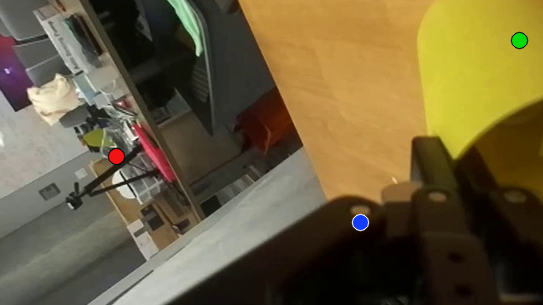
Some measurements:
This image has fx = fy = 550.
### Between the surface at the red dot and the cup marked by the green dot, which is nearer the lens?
the cup marked by the green dot

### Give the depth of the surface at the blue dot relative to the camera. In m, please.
approximately 0.12 m

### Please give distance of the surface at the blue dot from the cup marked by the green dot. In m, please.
approximately 0.08 m

